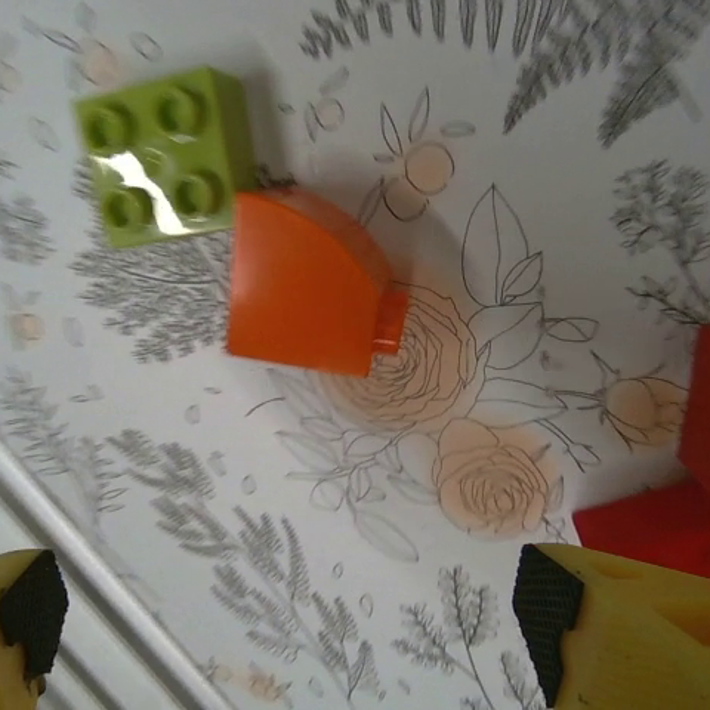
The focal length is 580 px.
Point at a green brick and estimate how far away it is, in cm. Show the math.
Location: (164, 153)
Opposite edges: (91, 175), (251, 139)
Apparent size = √((251 - 91)² + (175 - 139)²) = 164 px
Actual size ≈ 3.5 cm
Distance from the camera = focal length · actual size / apparent size = 580 · 3.5 / 164 = 12.4 cm
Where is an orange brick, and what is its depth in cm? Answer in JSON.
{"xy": [305, 286], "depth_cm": 10.6}
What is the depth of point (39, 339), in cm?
16.2
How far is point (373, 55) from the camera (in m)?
0.120
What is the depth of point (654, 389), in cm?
12.6
